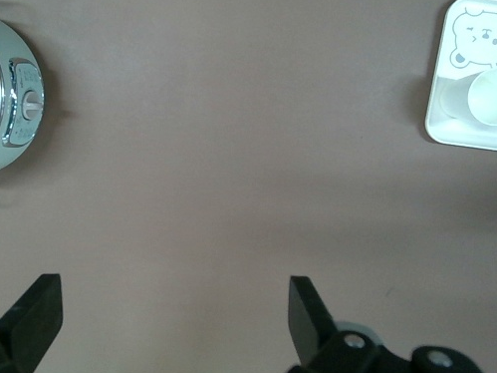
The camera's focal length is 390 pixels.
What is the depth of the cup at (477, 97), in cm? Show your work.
Real span ≈ 6.2 cm
Edge pixels: (477, 74), (477, 121)
Span in pixels = 121 - 74 = 47 px
Distance = focal length × real span / span in pixels = 390 × 6.2 / 47 = 51.4 cm
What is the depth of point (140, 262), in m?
0.631
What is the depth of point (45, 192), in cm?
62.4
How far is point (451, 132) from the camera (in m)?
0.586
